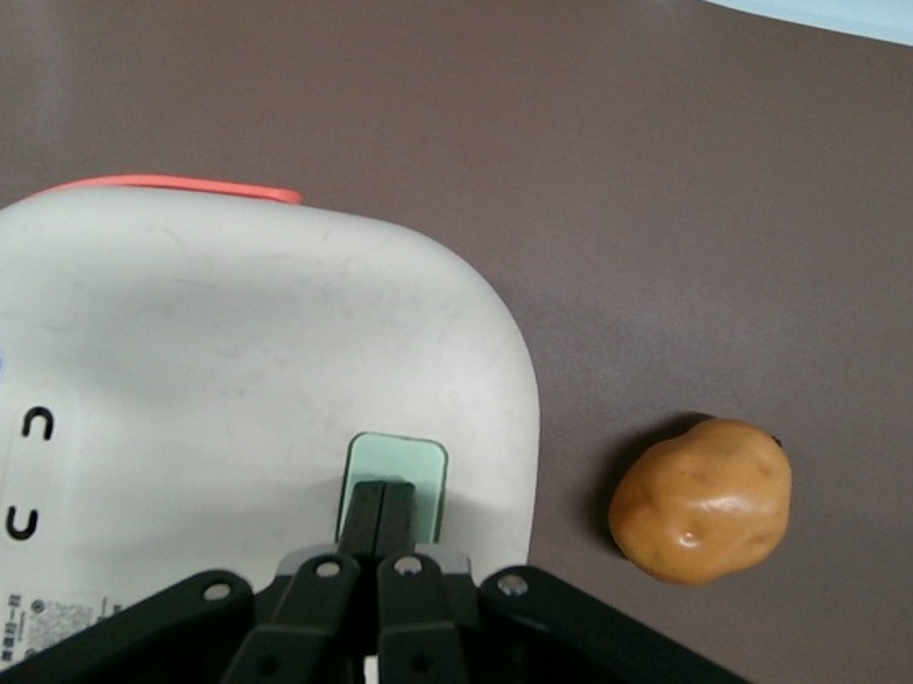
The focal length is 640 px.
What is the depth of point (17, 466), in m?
0.162
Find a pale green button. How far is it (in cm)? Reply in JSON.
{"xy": [399, 463], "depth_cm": 15.8}
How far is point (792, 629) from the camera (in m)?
0.331
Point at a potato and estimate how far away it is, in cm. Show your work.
Location: (701, 499)
Opposite edges: (619, 547), (788, 463)
Span in pixels = sqrt((788 - 619)^2 + (547 - 463)^2) = 189 px
Real span: about 8.9 cm
Distance from the camera = focal length * real span / span in pixels = 640 * 8.9 / 189 = 30.1 cm
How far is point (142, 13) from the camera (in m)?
0.366
